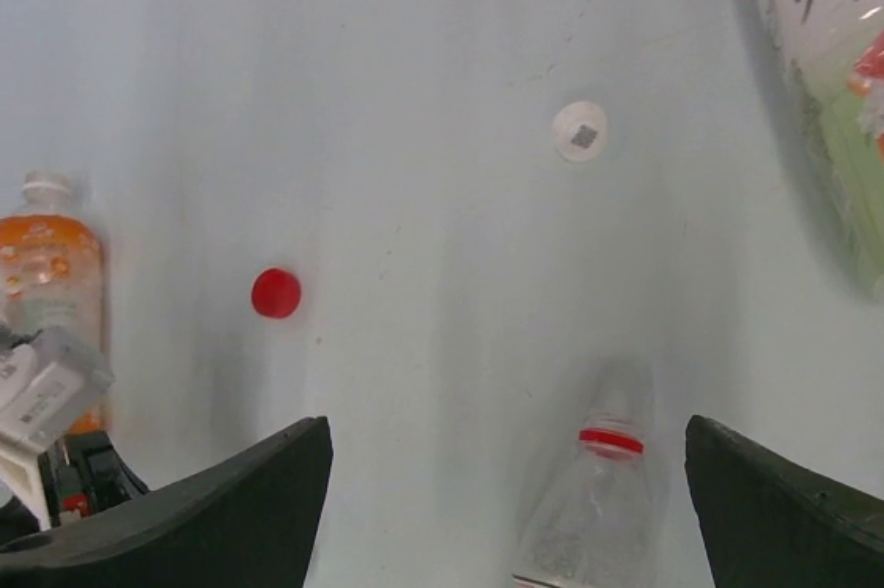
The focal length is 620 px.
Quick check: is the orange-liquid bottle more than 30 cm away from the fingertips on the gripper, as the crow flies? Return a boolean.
true
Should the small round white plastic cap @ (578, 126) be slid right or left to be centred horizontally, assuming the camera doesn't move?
left
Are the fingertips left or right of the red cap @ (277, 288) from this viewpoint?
right
